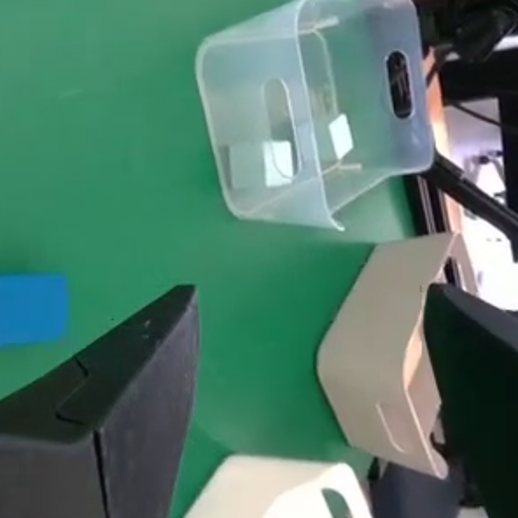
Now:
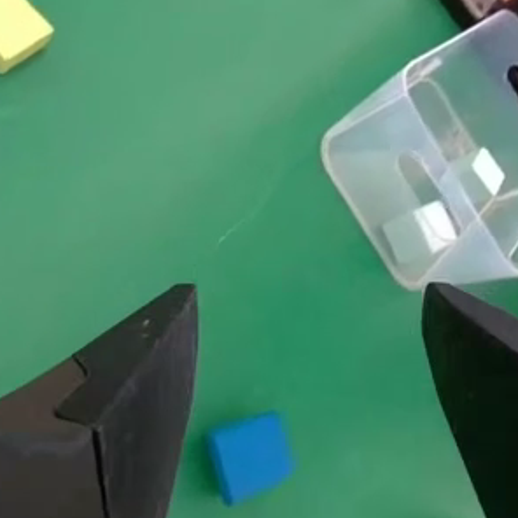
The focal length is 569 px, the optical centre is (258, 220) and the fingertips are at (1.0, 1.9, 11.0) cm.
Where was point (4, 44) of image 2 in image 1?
out of view
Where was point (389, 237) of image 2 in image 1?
[232, 158]
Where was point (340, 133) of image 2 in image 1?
[221, 44]
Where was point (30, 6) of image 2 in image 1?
out of view
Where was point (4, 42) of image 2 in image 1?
out of view
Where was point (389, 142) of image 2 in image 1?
[264, 73]
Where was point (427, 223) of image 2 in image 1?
[272, 157]
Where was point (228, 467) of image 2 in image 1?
out of view
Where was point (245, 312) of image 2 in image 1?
[65, 173]
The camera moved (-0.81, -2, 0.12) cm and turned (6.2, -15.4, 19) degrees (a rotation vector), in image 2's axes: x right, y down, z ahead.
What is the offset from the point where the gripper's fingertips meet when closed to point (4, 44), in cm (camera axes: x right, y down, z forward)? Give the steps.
Match in image 1: out of view, so can't triangulate
Depth ≈ 24.6 cm
Right of the camera = (x - centre x) × depth / focal length = (4 - 258) × 24.6 / 569 = -11.0 cm
Down from the camera = (y - centre y) × depth / focal length = (44 - 220) × 24.6 / 569 = -7.6 cm
Offset = (right, down, depth) - fingertips = (-11.0, -7.6, 24.6) - (1.0, 1.9, 11.0) = (-12.0, -9.5, 13.6) cm
Would the fingertips close on that exact spot? no
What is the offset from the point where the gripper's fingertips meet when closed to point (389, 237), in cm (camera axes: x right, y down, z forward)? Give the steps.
Match in image 1: (232, 158)
Lens distortion: small
Corrected for the turn = (232, 158) rotated by (-6.2, 15.4, -19) degrees = (375, 205)
Shift in y = 205 - 237 = -32 px
Pixels from centre = 205 - 220 = -15 px
Depth = (focal length × move down - pixels from centre × move ahead) / shift = (569 × (-2) - (-15) × 0.12) / (-32) = (-1138 - (-1.8)) / (-32) = -1136.2 / (-32) = 35.5 cm
Right of the camera = (x - centre x) × depth / focal length = (389 - 258) × 35.5 / 569 = 8.2 cm
Down from the camera = (y - centre y) × depth / focal length = (237 - 220) × 35.5 / 569 = 1.1 cm
Offset = (right, down, depth) - fingertips = (8.2, 1.1, 35.5) - (1.0, 1.9, 11.0) = (7.2, -0.8, 24.5) cm
Would the fingertips close on that exact spot? no
